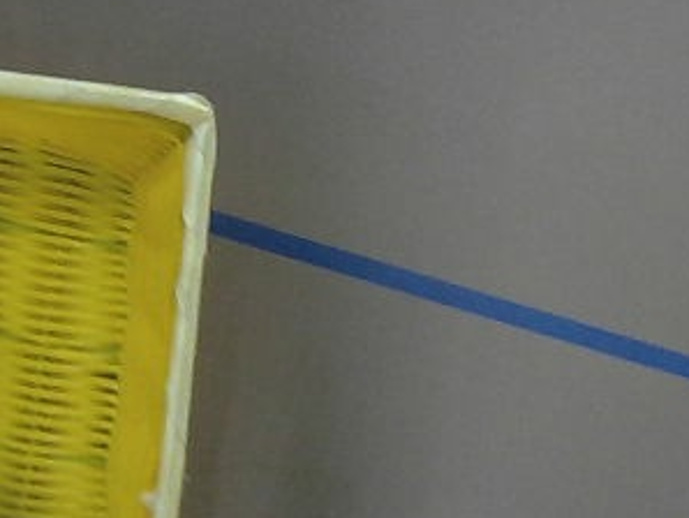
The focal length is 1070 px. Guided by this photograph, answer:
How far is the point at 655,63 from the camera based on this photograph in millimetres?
454

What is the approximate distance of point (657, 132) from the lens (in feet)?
1.497

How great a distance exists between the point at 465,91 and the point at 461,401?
0.442 feet

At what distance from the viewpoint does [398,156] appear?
461mm

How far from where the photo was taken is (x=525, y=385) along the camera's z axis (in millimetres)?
467

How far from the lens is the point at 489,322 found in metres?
0.466

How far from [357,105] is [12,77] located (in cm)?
14.1

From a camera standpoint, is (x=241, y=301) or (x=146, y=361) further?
(x=241, y=301)

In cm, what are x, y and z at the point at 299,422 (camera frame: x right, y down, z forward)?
(-1.8, 6.9, 47.1)

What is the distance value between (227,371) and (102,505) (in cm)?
7.3

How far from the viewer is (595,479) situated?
47.0cm

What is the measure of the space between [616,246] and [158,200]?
0.195 m

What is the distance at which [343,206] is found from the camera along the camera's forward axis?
1.520 feet

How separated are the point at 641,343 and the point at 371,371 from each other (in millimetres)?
119

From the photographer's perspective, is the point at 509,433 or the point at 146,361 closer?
the point at 146,361

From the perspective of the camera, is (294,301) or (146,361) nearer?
(146,361)

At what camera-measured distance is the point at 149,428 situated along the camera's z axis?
0.419m

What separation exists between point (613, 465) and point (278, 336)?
6.18 inches

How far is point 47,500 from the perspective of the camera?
470 mm

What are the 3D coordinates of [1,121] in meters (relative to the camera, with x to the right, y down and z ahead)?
(-0.130, -0.053, 0.422)

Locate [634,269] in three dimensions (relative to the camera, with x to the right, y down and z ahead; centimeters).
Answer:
(12.8, 0.5, 46.2)
